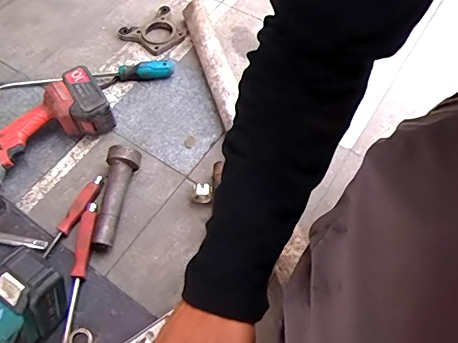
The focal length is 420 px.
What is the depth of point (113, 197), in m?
0.617
